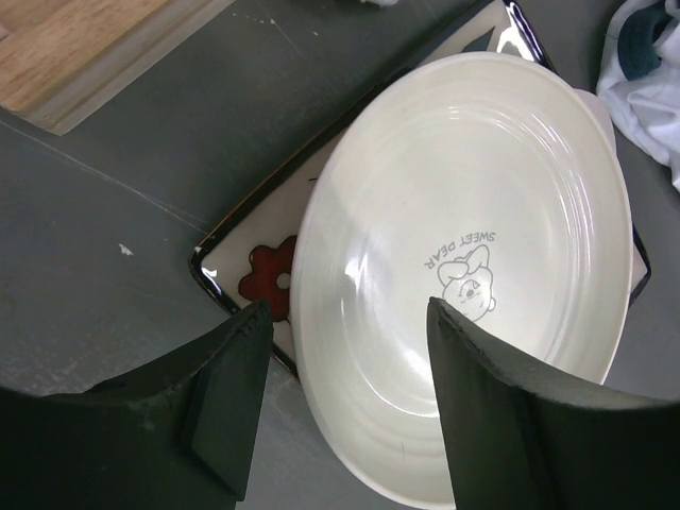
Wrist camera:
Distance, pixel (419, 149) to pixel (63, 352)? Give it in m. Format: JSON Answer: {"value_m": 0.177}
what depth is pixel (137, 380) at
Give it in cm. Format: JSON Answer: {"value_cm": 7.7}
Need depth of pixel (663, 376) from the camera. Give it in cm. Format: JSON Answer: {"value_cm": 32.4}
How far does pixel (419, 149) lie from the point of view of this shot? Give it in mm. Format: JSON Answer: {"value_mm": 182}
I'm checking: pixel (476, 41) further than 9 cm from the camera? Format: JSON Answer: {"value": true}
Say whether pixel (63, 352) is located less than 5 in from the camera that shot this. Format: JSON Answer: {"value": false}
